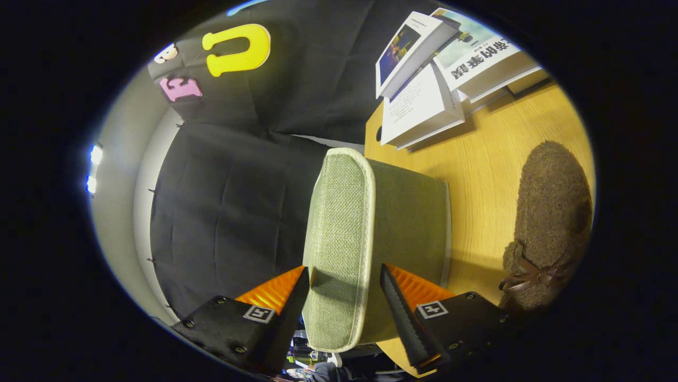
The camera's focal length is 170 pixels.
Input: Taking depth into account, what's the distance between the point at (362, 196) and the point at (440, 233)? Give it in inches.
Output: It comes to 5.3 in.
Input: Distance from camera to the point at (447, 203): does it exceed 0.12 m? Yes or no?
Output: yes
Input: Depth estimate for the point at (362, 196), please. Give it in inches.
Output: Depth: 5.7 in.
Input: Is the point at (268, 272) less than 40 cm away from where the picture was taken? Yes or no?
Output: no
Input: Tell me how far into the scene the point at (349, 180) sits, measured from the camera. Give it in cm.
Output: Approximately 15.3 cm.
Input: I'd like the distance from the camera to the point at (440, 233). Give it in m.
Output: Its depth is about 0.200 m.
